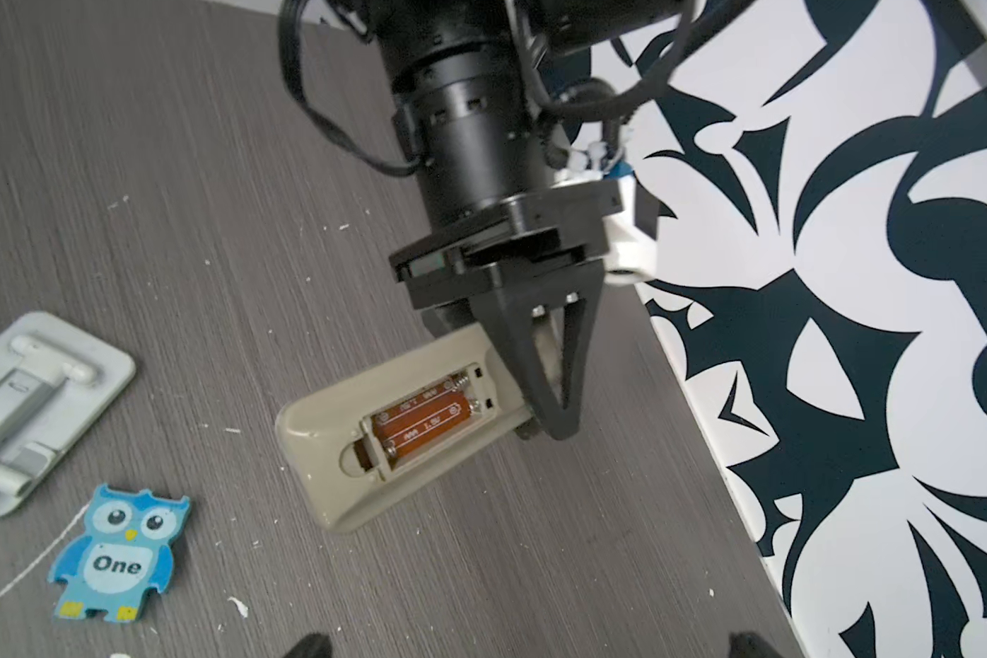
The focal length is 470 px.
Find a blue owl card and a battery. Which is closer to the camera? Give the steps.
Blue owl card: pixel (114, 564), depth ≈ 27.5 cm
Battery: pixel (435, 410), depth ≈ 19.1 cm
Comparison: 19.1 < 27.5
Closer to the camera: battery
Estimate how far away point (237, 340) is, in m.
0.371
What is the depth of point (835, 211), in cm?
50.7
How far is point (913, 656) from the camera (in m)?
0.530
